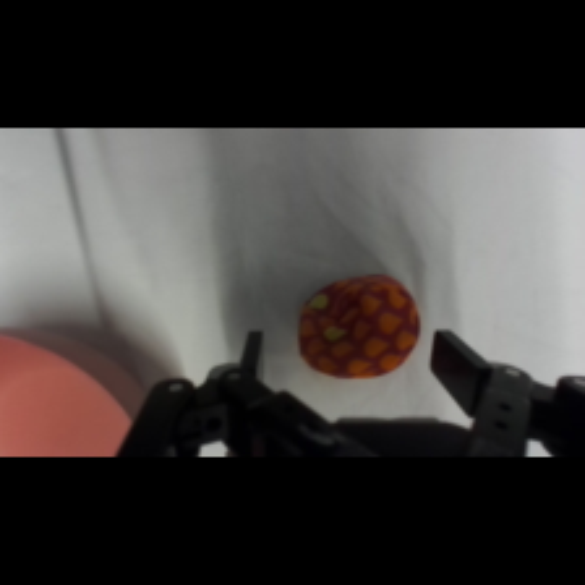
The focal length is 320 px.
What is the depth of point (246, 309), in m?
0.20
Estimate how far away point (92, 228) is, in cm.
19.6
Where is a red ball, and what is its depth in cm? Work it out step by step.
Pixel: (359, 325)
Edge pixels: (299, 326), (419, 326)
Span in the image = 419 − 299 = 120 px
Real span ≈ 6.4 cm
Distance = focal length × real span / span in the image = 320 × 6.4 / 120 = 17.1 cm
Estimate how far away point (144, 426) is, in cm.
8.4
